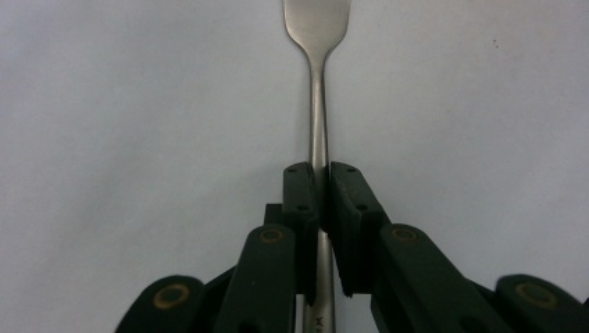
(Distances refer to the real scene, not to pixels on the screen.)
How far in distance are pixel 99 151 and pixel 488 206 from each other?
0.144m

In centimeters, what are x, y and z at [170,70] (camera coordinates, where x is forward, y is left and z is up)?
(10.6, 4.3, 3.4)

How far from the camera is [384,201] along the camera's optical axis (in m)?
0.111

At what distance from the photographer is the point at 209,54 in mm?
106

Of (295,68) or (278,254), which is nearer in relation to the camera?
(278,254)

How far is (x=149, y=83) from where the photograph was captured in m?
0.106

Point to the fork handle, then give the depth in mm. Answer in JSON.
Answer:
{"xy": [318, 118], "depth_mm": 106}

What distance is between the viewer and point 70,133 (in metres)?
0.105

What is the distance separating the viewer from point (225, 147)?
0.107m

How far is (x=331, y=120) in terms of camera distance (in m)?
0.108

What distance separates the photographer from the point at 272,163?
10.8 cm

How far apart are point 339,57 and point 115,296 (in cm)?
11.7

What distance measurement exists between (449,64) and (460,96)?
0.041ft

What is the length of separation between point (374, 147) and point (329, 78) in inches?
1.17

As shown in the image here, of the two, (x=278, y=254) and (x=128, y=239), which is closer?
(x=278, y=254)

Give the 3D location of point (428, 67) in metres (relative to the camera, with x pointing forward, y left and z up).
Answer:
(0.110, -0.050, 0.036)

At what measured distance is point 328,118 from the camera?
108mm
